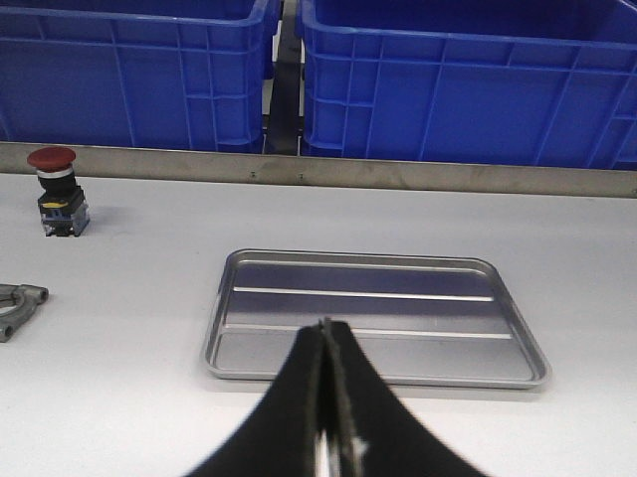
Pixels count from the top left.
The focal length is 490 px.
Can you see the tray? Answer yes or no.
Yes.

